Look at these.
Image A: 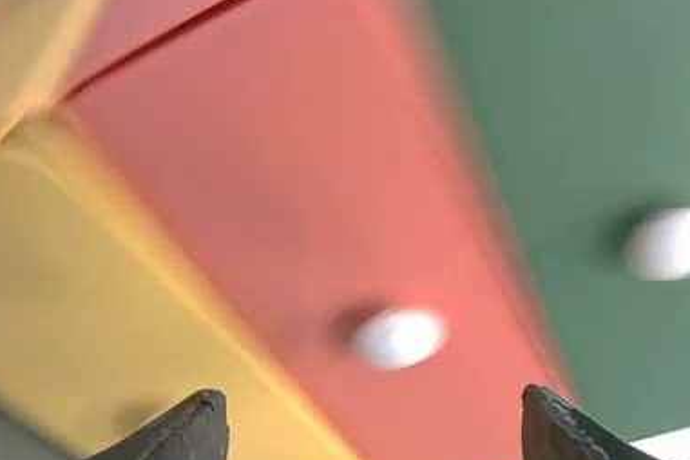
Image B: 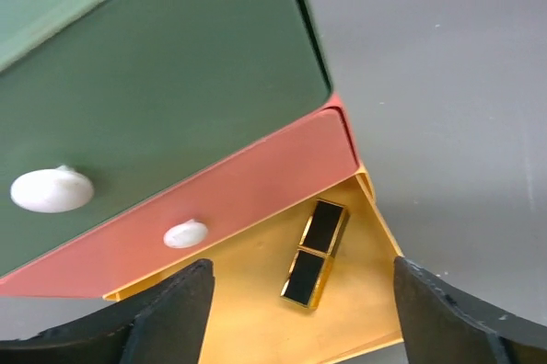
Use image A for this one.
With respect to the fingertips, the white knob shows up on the right side of the frame.
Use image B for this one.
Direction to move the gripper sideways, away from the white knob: right.
